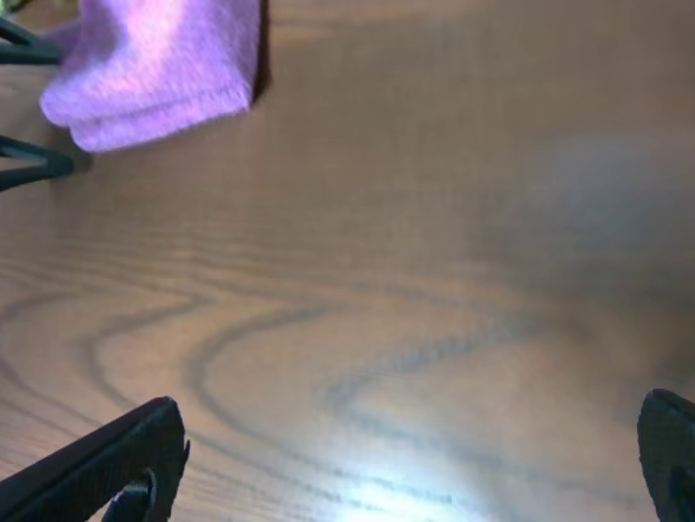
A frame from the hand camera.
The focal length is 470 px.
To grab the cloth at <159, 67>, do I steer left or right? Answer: left
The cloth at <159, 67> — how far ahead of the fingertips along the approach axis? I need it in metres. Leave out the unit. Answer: 0.243
